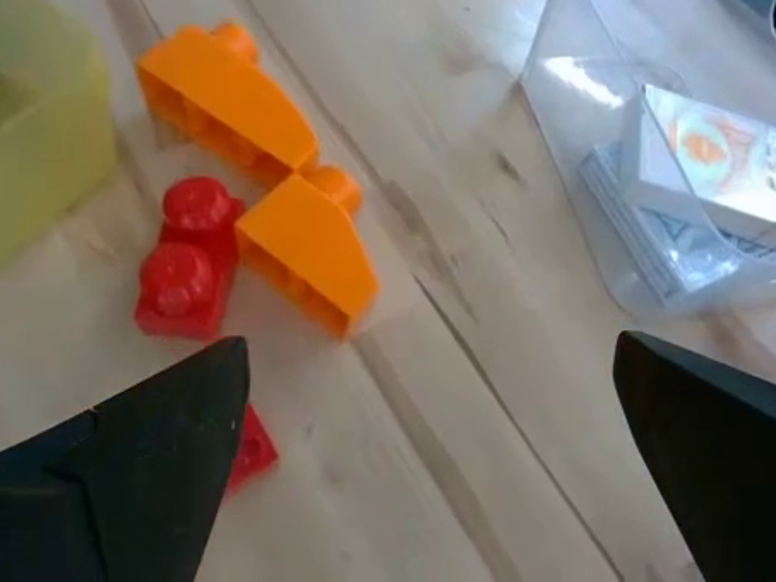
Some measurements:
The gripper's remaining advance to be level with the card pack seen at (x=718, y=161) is 0.18 metres.
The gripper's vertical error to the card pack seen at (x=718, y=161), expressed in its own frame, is 0.01 metres up.
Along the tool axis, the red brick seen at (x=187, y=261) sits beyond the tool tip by 0.11 metres.
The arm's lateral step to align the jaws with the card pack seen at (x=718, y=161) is 0.15 metres to the right.
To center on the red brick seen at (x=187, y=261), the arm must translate left.
